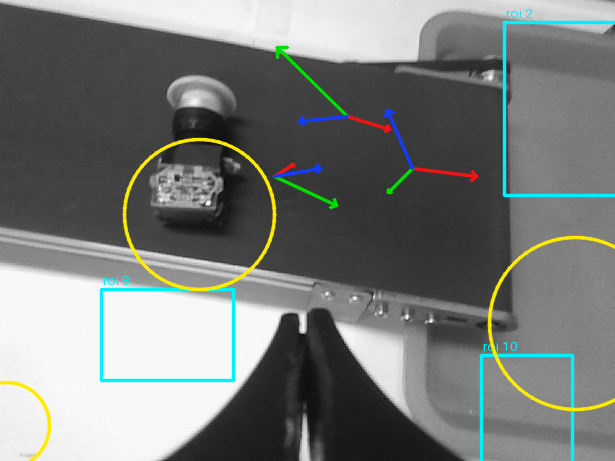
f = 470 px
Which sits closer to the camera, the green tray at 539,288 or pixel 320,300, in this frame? pixel 320,300
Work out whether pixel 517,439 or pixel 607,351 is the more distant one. pixel 607,351
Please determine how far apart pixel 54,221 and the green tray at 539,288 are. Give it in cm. 31.6
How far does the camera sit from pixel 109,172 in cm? 27.5
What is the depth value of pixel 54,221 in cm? 26.0
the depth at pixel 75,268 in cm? 31.9
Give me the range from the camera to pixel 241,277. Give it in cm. 26.1
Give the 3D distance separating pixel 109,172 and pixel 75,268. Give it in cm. 8.5
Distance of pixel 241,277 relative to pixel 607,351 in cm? 25.4
